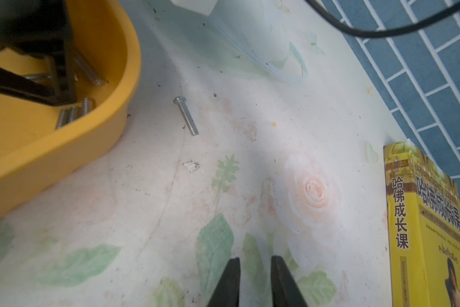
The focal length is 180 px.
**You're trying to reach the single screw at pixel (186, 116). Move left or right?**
left

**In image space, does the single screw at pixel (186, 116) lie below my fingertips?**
no

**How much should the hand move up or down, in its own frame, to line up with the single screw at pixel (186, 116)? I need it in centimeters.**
up: 4.6

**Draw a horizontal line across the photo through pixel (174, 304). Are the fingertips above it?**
yes

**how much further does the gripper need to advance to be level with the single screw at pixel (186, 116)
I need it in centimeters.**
10.3

